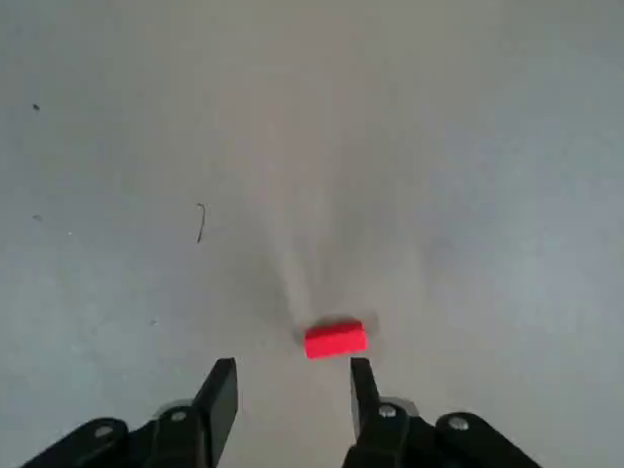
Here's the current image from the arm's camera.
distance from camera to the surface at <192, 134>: 20 centimetres
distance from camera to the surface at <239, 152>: 20 centimetres
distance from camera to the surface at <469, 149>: 20 centimetres
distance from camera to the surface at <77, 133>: 20 centimetres
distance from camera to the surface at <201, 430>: 11 centimetres
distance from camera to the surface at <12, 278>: 21 centimetres
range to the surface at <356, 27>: 19 centimetres
